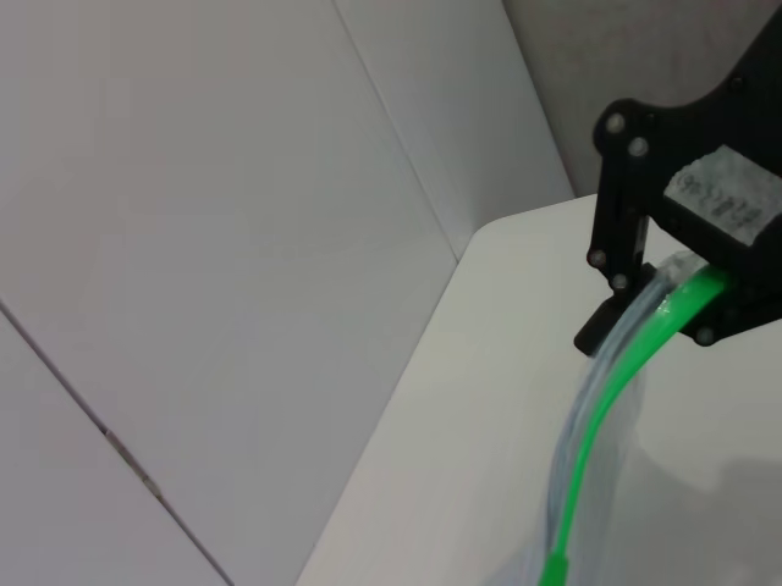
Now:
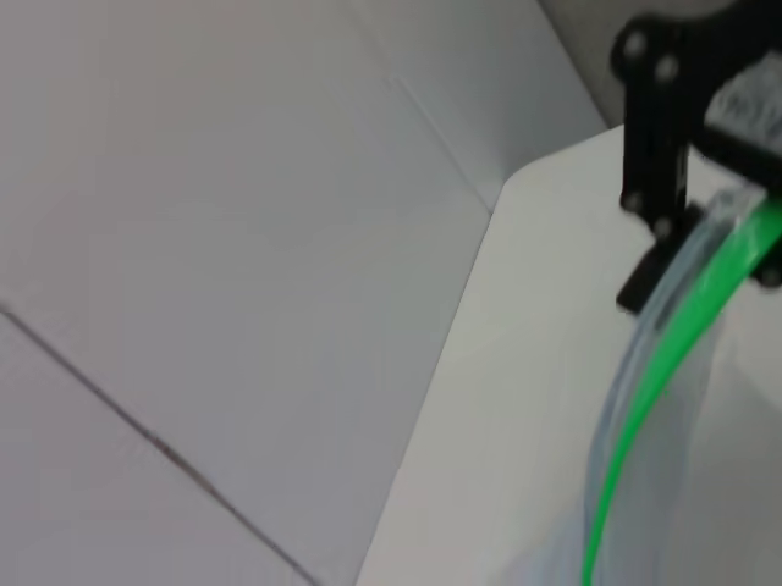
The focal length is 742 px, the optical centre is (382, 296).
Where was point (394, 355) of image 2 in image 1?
[351, 385]
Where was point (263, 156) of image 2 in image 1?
[251, 179]
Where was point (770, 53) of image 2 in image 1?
[723, 147]
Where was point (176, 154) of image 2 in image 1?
[170, 166]
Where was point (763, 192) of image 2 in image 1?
[705, 260]
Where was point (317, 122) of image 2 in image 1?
[305, 153]
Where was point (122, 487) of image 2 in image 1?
[77, 479]
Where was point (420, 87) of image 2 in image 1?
[406, 134]
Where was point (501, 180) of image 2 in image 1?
[471, 230]
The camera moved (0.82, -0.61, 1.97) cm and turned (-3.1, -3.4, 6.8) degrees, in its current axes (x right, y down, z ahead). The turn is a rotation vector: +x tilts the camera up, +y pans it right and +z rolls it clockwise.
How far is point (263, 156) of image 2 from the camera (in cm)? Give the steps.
In image 1: (251, 179)
Lens distortion: small
With the camera's turn undone = (251, 179) rotated by (3.1, 3.4, -6.8) degrees = (280, 153)
Disparity in x = 280 − 263 = 17 px
Pixels from centre = 280 − 382 = -102 px
Depth = (focal length × move right − pixels from centre × move ahead) ÷ disparity = (742 × 0.82 − (-102) × 1.97) ÷ 17 = (608.44 − (-200.94)) ÷ 17 = 809.38 ÷ 17 = 47.6 cm
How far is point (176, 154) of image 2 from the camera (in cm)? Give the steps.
In image 1: (170, 166)
Lens distortion: small
With the camera's turn undone = (170, 166) rotated by (3.1, 3.4, -6.8) degrees = (199, 150)
Disparity in x = 199 − 176 = 23 px
Pixels from centre = 199 − 382 = -183 px
Depth = (focal length × move right − pixels from centre × move ahead) ÷ disparity = (742 × 0.82 − (-183) × 1.97) ÷ 23 = (608.44 − (-360.51)) ÷ 23 = 968.95 ÷ 23 = 42.1 cm
